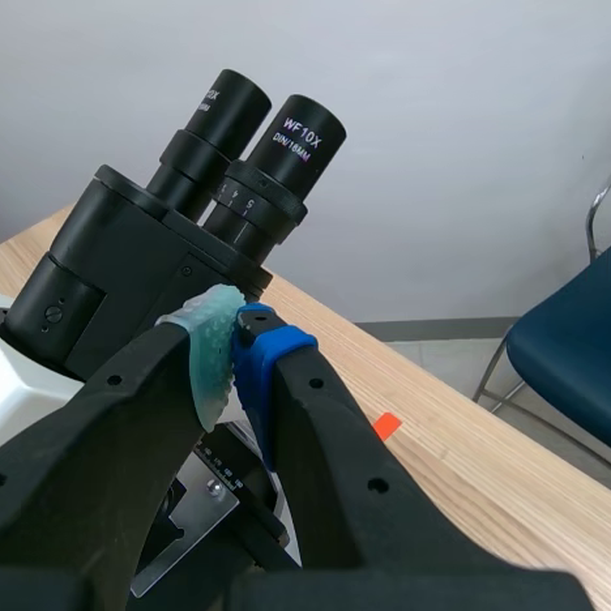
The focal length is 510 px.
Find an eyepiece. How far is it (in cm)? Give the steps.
Location: (261, 195)
Opposite edges: (231, 245), (323, 107)
Apparent span = sqrt((323 - 231)**2 + (245 - 107)**2) = 166 px
Actual span ~ 6.1 cm
Distance = focal length * actual span / apparent span = 510 * 6.1 / 166 = 18.7 cm
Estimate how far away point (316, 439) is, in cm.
7.6
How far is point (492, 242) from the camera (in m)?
1.189
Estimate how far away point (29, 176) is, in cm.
117.9
